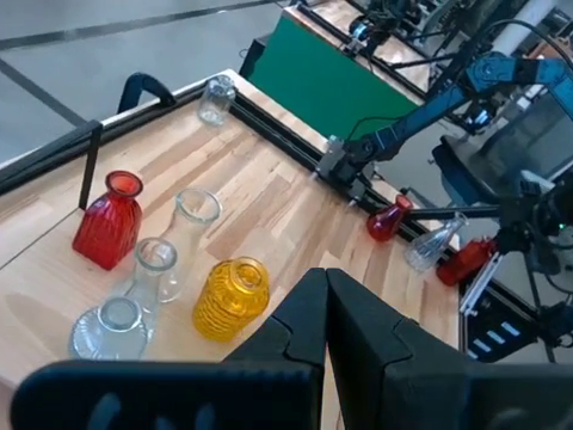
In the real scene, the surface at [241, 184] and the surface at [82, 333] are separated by 0.471 metres, point to point.
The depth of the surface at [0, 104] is 1.701 metres.
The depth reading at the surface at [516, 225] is 0.705 metres.
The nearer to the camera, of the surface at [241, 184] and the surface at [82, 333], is the surface at [82, 333].
